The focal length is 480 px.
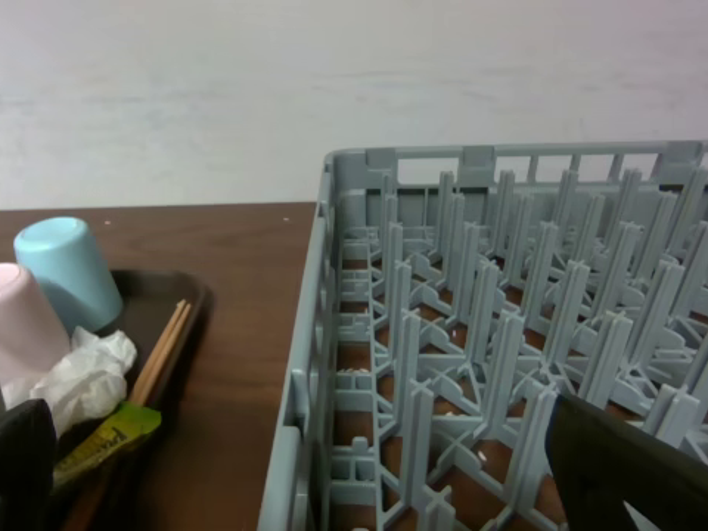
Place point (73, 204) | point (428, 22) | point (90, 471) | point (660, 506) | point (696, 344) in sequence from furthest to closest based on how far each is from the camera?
point (73, 204) → point (428, 22) → point (696, 344) → point (90, 471) → point (660, 506)

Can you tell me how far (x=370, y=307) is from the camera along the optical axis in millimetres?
383

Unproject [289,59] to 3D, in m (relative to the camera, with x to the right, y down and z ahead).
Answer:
(-0.072, -0.230, 0.529)

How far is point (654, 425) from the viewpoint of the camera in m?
0.275

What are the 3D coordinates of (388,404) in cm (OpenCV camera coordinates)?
(2.1, 8.7, 30.3)

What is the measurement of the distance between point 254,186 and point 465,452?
0.436 m

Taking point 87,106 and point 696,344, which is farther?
point 87,106

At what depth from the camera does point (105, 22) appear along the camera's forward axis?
50.0 cm

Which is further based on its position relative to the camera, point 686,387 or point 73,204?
point 73,204

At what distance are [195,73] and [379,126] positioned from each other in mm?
222

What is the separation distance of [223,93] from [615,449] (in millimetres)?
553

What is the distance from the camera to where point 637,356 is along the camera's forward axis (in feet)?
1.114

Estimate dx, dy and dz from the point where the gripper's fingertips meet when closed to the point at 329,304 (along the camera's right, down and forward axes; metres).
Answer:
(-0.006, -0.010, 0.211)

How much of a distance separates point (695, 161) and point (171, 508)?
52.7 cm

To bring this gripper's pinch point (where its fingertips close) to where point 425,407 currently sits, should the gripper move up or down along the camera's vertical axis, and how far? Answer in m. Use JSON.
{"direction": "down", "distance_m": 0.028}

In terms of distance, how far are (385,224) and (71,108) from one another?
0.410 meters

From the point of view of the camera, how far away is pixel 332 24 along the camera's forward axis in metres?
0.513

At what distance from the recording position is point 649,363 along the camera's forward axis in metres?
0.341

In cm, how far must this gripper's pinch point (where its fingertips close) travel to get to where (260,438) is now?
21.9

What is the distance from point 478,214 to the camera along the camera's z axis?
488 millimetres

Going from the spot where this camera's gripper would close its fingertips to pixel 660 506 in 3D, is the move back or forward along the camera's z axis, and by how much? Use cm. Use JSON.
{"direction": "back", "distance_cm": 2.6}

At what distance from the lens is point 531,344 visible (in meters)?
0.370

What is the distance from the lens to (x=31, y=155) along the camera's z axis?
572mm

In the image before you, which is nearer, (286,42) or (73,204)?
(286,42)

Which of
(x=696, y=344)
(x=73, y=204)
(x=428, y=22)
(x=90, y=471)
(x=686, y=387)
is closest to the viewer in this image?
(x=90, y=471)

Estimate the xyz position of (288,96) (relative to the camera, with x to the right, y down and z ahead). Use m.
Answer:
(-0.077, -0.196, 0.549)

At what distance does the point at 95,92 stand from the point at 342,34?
0.299 meters
